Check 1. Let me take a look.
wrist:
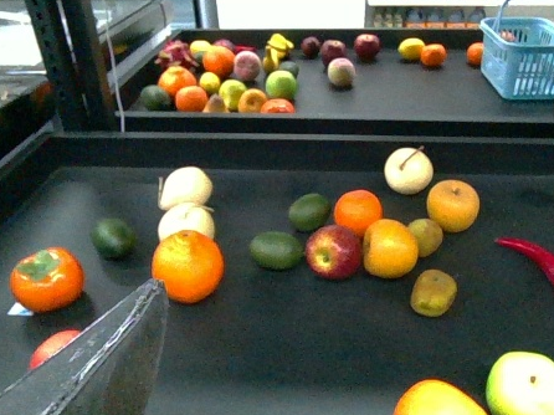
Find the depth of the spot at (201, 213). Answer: roughly 0.797 meters
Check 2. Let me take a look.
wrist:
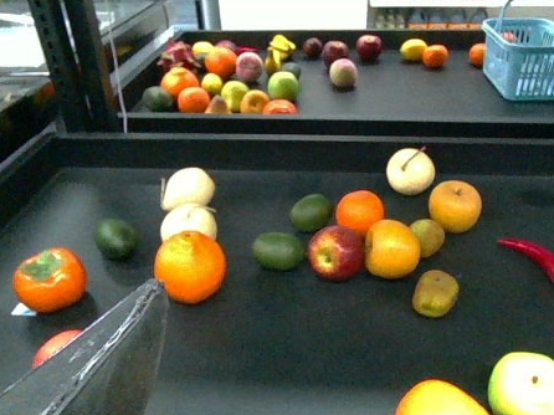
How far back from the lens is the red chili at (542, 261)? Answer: roughly 0.736 meters
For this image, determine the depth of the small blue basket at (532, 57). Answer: roughly 1.327 meters
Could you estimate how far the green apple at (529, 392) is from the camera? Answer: roughly 0.497 meters
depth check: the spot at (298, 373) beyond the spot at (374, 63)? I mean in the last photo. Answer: no
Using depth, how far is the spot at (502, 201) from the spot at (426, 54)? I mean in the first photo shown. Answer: roughly 0.969 meters
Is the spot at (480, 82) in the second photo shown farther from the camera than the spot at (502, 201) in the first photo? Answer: yes
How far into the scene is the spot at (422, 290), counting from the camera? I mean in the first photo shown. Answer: roughly 0.665 meters
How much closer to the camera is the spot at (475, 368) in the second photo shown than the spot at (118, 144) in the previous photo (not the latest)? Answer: 0.459 meters
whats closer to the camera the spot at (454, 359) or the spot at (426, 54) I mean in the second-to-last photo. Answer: the spot at (454, 359)
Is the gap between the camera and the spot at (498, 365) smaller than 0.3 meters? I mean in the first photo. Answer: no
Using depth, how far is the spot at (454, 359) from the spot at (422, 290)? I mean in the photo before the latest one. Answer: roughly 0.100 meters
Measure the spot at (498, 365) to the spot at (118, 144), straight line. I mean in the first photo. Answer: roughly 0.832 meters
